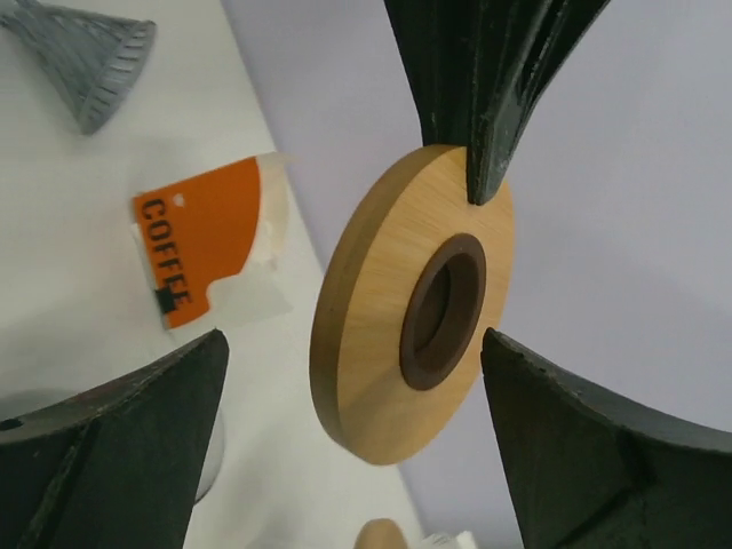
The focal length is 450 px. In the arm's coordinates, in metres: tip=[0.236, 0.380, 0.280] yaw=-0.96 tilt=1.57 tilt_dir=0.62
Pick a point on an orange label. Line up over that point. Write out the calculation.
Orange label: at (197, 222)
Going straight down, the gripper lands at: (354, 339)
Error right in the picture ≈ 0.063 m (as if seen from straight overhead; perspective puts the point's pixel left of the landing spot)
Error up in the picture ≈ 0.212 m
Picture right, in the arm's axes = (cos(yaw), sin(yaw)) = (cos(-0.96), sin(-0.96)) = (0.574, -0.819)
Picture up, in the arm's axes = (-sin(yaw), cos(yaw)) = (0.819, 0.574)
Move = error right · picture right + error up · picture up = 0.063 · (0.574, -0.819) + 0.212 · (0.819, 0.574) = (0.210, 0.070) m
New position = tip + move = (0.236, 0.380) + (0.210, 0.070) = (0.446, 0.450) m
Distance to move = √(0.210² + 0.070²) = 0.221 m
Lined up before moving (within 0.02 m)? 0.221 ≥ 0.02, so no
